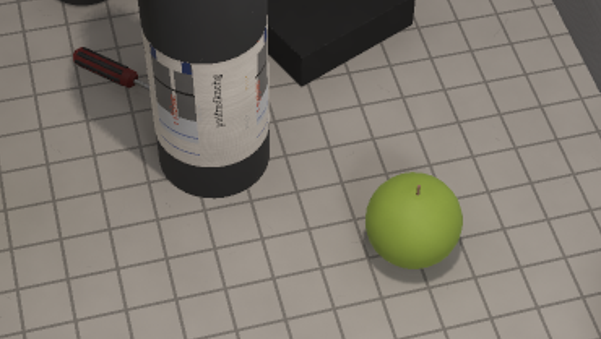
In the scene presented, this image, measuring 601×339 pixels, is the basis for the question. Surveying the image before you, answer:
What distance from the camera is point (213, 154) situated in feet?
3.014

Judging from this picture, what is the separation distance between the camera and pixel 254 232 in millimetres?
943

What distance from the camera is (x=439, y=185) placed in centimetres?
89.5

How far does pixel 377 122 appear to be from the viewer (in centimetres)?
101.1

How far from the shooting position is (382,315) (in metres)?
0.900

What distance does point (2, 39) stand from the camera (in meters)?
1.061
